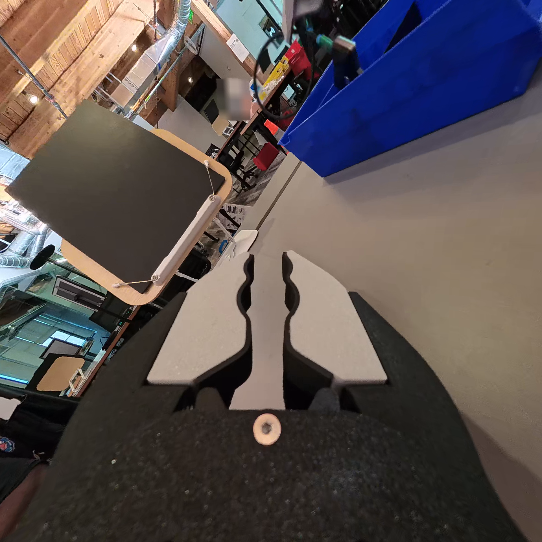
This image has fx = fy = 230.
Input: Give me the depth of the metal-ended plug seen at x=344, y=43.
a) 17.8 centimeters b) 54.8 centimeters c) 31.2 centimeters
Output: c) 31.2 centimeters
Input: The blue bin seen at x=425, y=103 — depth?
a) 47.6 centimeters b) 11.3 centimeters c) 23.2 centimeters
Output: c) 23.2 centimeters
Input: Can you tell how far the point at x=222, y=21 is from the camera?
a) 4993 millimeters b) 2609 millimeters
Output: a) 4993 millimeters
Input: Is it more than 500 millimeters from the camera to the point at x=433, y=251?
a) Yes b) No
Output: b) No
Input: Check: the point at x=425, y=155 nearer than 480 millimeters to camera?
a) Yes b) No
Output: a) Yes
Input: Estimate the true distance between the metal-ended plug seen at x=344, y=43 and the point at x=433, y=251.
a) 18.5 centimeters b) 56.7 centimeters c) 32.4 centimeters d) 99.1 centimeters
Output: c) 32.4 centimeters
